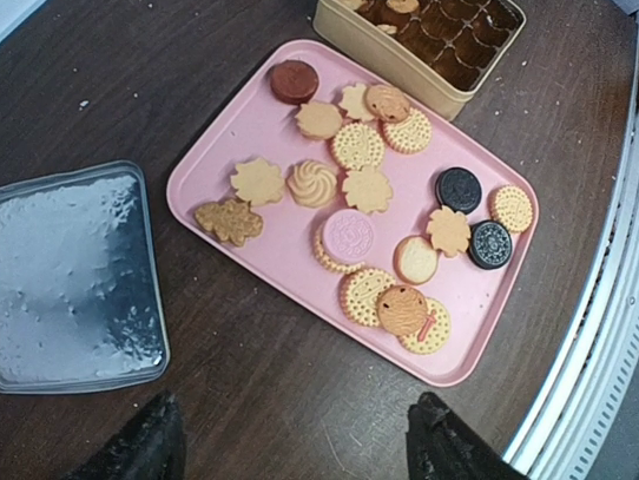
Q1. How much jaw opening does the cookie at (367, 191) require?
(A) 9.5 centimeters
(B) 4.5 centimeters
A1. B

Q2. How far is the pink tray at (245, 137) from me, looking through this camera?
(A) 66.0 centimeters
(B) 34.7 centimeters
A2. B

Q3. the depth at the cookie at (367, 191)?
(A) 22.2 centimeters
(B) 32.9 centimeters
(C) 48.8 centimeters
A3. B

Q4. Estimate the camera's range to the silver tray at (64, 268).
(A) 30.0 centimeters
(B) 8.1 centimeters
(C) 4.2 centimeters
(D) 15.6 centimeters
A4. A

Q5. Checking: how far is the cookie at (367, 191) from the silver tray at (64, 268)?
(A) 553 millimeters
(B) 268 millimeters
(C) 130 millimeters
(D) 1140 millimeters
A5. B

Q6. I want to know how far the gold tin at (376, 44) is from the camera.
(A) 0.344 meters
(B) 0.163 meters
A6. A

